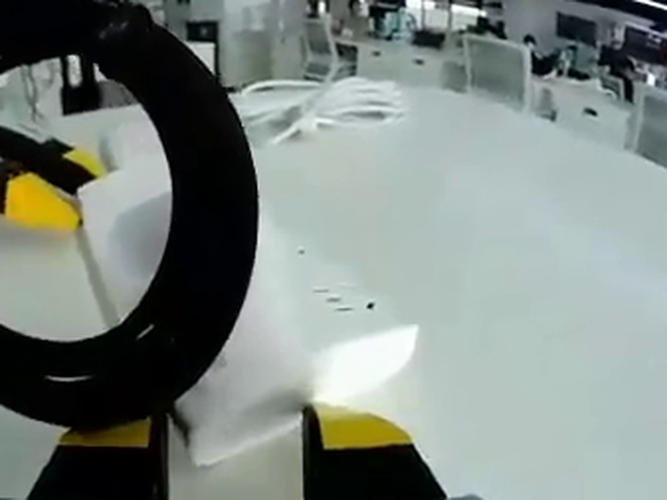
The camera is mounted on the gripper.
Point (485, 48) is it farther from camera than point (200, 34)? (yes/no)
no
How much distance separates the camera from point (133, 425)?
around 82 mm
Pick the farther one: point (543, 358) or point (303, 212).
point (303, 212)
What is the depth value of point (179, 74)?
around 66 mm
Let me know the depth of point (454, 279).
around 230 mm
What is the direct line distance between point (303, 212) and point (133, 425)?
around 208 mm
